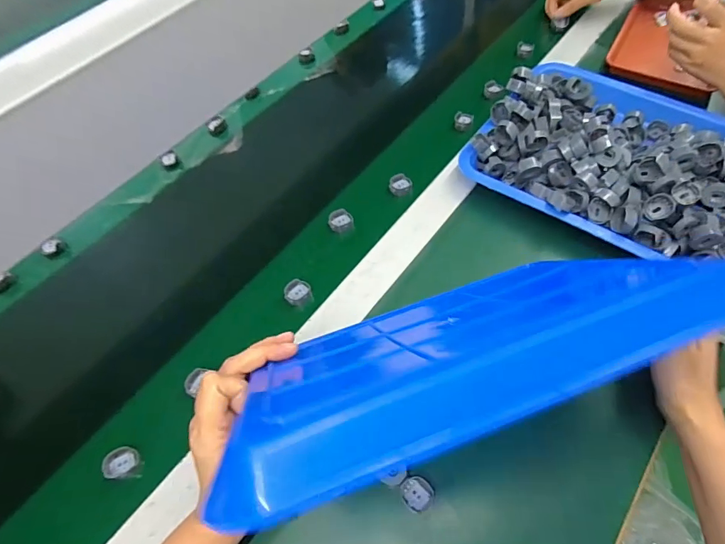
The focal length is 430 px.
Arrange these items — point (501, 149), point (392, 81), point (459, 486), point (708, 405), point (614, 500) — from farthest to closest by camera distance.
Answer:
point (392, 81) → point (501, 149) → point (459, 486) → point (614, 500) → point (708, 405)

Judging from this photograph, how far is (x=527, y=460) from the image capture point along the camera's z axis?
0.45 meters

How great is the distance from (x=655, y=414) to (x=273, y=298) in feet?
1.31

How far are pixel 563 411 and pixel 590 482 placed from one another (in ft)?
0.23

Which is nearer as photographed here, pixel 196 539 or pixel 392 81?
pixel 196 539

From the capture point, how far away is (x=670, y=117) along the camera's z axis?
533 mm

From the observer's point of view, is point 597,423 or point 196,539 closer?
point 196,539

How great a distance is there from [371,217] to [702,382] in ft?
1.26

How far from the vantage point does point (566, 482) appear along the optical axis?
0.41 metres

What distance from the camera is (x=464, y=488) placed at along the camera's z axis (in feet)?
1.52

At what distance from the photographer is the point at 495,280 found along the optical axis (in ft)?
1.32

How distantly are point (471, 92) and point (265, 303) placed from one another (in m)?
0.44

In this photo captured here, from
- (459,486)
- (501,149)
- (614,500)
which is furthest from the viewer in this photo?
(501,149)

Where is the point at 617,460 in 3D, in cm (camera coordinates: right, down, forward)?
(24.5, 18.1, 38.6)

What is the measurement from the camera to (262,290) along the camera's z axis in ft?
1.65

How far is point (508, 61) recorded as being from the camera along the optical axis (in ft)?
2.29

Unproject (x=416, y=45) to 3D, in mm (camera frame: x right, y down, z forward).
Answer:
(170, -678, 1318)

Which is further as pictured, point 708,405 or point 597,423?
point 597,423

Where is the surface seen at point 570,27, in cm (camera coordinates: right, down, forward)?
(34.6, -40.0, 69.8)

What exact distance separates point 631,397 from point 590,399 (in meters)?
0.04

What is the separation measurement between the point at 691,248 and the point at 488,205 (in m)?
0.22

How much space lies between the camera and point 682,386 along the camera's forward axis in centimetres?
32.4

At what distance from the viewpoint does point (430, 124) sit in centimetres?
62.5
